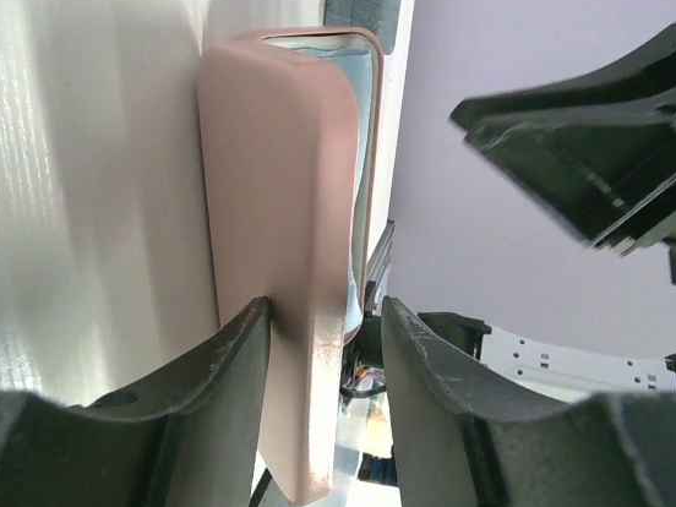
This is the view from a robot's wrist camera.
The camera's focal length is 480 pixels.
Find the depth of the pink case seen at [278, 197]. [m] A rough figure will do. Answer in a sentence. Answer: The z-distance from the camera to the pink case seen at [278, 197] is 0.13 m.
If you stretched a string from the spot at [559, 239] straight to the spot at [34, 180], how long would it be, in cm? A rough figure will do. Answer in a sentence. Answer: The segment joining the spot at [559, 239] and the spot at [34, 180] has a length of 82 cm.
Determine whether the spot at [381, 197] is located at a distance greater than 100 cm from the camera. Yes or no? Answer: no
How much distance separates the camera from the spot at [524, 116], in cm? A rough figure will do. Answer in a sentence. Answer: The spot at [524, 116] is at a depth of 21 cm.
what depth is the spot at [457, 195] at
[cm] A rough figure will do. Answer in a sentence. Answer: The spot at [457, 195] lies at roughly 80 cm from the camera.
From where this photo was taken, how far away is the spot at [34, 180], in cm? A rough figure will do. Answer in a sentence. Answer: The estimated depth of the spot at [34, 180] from the camera is 10 cm.
